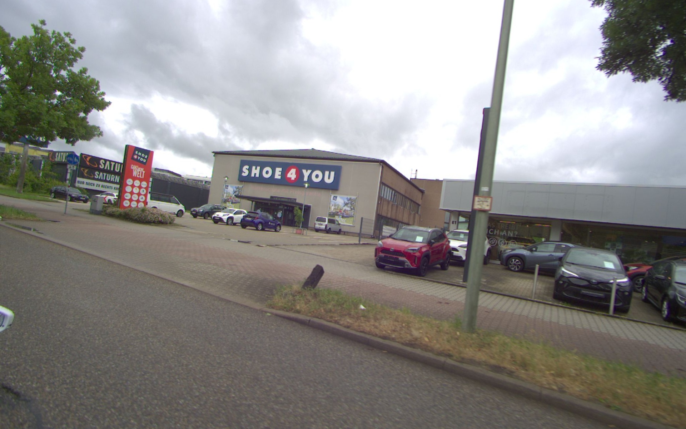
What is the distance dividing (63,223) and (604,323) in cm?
1904

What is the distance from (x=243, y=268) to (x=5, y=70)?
1518 cm

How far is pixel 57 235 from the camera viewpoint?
11170 millimetres

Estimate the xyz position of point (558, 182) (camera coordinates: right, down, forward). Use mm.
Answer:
(9501, -1792, 15638)

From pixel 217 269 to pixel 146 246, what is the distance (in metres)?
4.00

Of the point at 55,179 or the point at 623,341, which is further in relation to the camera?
the point at 55,179

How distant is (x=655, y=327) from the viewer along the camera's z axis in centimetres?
796

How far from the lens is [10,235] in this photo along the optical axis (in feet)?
32.9

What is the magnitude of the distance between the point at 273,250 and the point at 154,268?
6418mm

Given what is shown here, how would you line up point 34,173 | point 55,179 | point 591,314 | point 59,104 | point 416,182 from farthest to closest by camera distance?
point 416,182, point 34,173, point 55,179, point 59,104, point 591,314

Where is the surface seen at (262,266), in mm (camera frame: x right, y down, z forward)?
(-2285, 1141, 9847)

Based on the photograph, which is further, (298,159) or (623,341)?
(298,159)

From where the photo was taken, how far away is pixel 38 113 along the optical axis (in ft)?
47.7

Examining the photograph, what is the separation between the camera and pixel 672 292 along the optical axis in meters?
9.04

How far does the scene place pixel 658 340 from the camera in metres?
6.80

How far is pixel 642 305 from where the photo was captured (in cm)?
1084

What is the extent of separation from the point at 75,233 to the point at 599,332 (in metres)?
15.1

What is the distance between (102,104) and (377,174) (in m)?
34.1

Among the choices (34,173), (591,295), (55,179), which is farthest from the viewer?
(34,173)

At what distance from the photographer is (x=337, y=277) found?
9.70 metres

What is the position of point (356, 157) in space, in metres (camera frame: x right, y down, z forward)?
(1.65, -9.16, 50.54)

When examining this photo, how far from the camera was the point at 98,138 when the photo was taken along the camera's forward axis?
17446 millimetres

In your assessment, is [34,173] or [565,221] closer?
[565,221]
